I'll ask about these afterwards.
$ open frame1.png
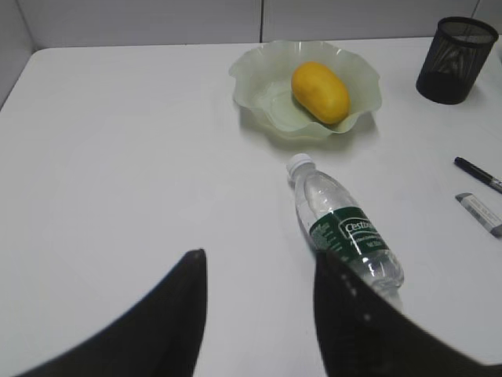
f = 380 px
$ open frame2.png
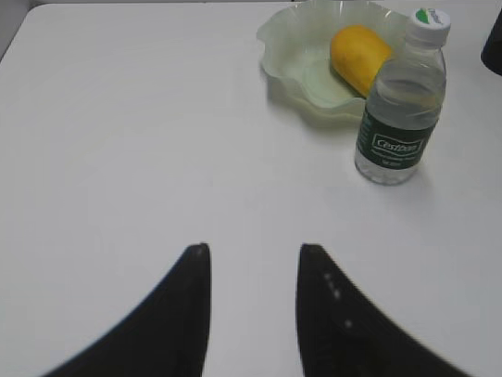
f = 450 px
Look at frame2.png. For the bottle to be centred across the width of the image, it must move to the left.
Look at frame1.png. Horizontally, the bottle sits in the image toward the right.
